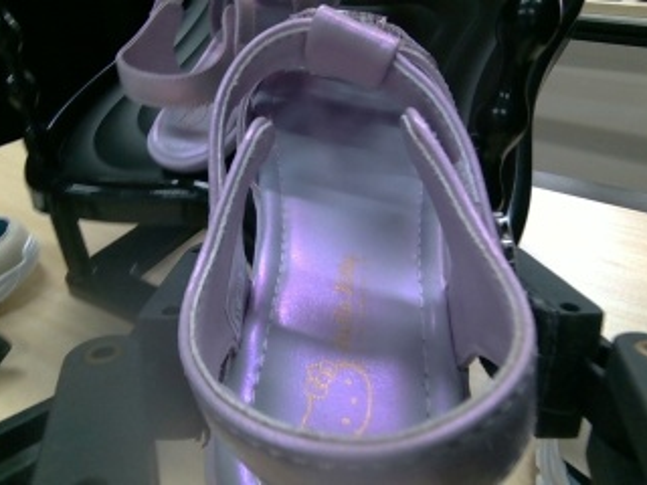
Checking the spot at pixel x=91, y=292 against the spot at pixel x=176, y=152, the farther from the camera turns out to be the spot at pixel x=91, y=292.
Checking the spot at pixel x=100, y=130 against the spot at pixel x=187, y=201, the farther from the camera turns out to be the spot at pixel x=100, y=130.
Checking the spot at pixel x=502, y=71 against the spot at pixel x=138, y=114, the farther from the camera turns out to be the spot at pixel x=138, y=114.
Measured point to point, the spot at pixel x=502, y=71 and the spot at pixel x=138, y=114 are 22 cm apart.
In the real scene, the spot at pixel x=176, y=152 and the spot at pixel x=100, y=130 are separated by 8 cm, point to point.
